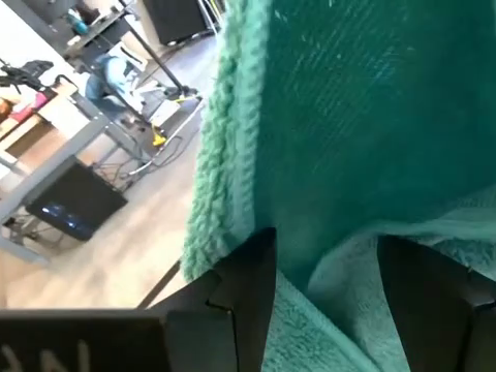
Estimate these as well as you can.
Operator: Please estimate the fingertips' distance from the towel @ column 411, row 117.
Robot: 4.9cm
